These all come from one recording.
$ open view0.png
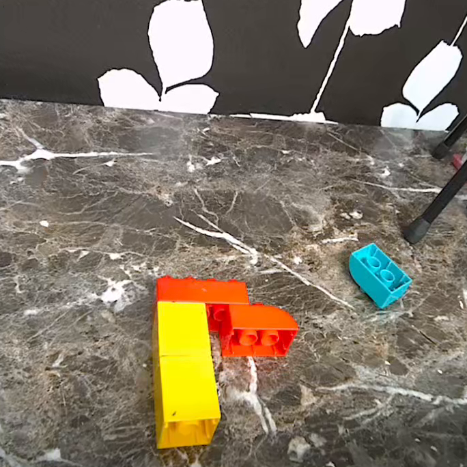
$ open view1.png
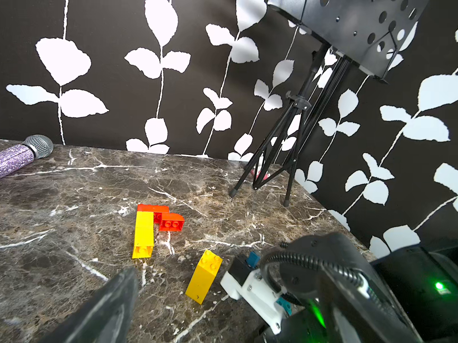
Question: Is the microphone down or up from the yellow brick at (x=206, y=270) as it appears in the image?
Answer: Up.

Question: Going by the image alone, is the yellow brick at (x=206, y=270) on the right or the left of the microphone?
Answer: Right.

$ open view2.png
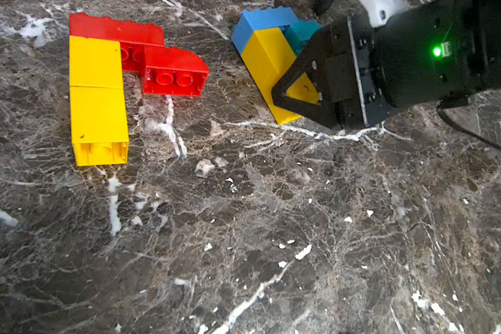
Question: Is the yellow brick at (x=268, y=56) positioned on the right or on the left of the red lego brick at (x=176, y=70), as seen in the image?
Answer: Right.

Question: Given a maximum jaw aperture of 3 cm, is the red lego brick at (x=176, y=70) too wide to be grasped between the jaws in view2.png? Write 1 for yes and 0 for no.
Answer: 1

